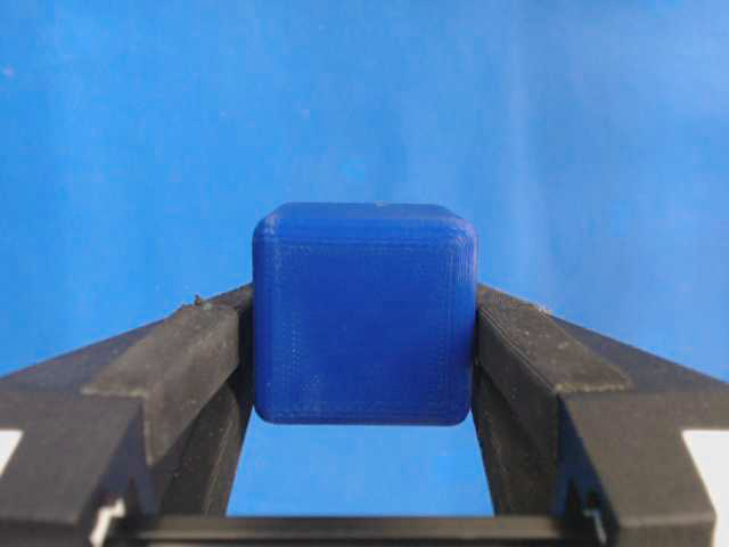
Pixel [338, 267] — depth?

It's roughly 13 cm from the lens.

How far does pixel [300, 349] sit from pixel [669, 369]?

Estimated: 6 cm.

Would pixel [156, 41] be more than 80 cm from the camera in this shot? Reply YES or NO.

NO

